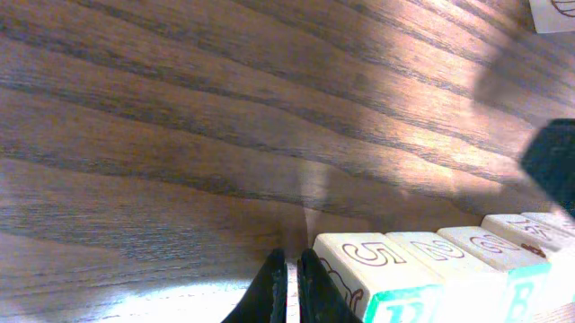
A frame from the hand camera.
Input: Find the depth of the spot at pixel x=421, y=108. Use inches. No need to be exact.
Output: about 4 in
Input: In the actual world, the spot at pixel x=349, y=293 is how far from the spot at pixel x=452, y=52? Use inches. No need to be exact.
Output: about 3 in
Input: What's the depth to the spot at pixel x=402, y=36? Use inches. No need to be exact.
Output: about 4 in
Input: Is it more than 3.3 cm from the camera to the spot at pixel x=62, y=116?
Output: yes
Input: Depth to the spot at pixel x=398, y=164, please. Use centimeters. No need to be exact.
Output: about 10 cm
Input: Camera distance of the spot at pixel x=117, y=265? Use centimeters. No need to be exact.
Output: about 8 cm
